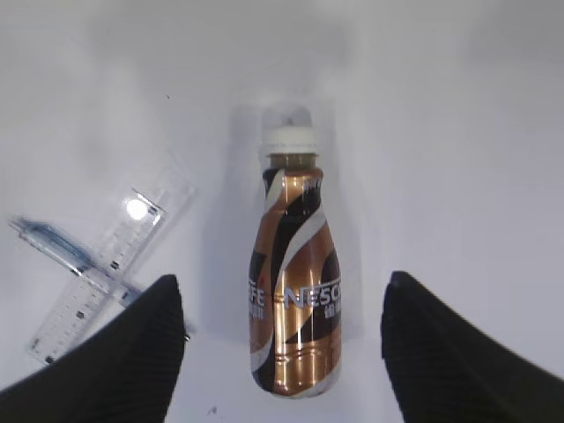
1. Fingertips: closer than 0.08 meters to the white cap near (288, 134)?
No
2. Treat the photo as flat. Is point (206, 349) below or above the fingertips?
Below
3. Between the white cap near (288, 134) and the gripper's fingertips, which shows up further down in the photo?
The gripper's fingertips
